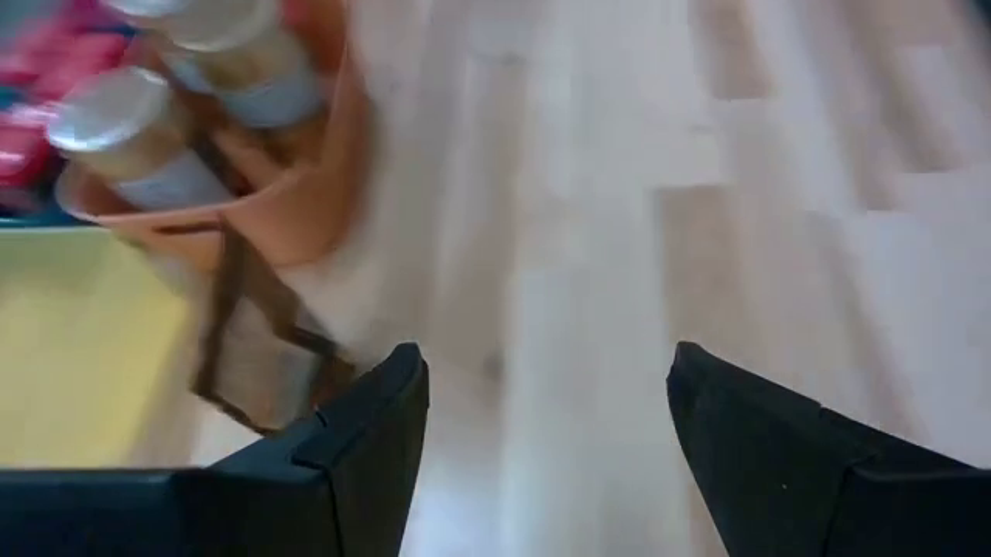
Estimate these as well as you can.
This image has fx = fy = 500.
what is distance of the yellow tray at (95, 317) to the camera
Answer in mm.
333

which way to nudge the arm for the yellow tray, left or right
left

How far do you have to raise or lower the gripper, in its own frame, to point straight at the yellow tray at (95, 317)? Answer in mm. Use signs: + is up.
-80

